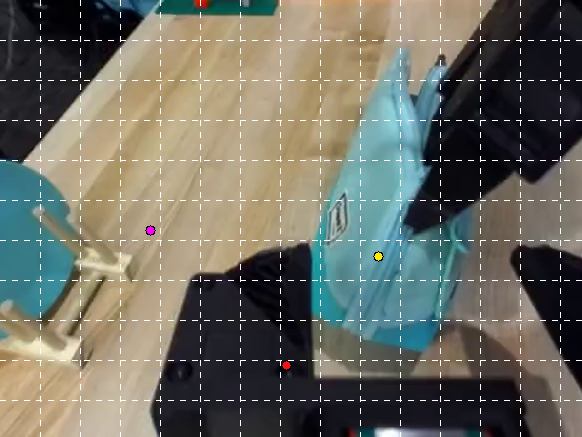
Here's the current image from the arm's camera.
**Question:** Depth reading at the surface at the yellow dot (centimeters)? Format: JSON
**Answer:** {"result_cm": 19.6}

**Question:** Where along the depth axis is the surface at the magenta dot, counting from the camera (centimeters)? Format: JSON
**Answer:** {"result_cm": 37.0}

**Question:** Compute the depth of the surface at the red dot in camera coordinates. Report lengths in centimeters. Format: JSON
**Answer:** {"result_cm": 14.0}

